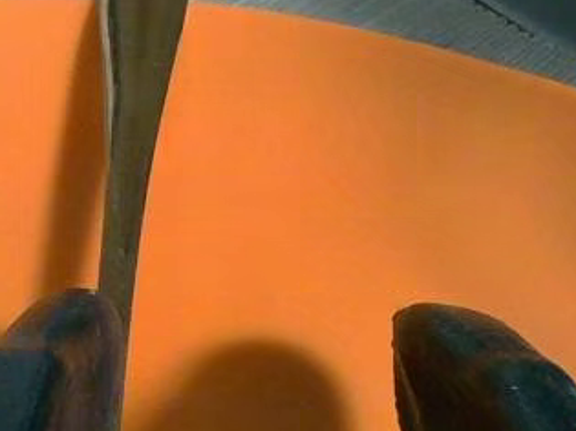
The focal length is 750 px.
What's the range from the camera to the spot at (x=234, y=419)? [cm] around 11.2 centimeters
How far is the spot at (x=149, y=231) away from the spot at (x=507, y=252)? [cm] around 6.3 centimeters
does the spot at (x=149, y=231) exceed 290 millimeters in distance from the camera nope
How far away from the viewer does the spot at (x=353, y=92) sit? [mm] around 151 millimeters
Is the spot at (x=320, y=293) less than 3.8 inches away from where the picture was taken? nope
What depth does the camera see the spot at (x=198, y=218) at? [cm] around 13.2 centimeters
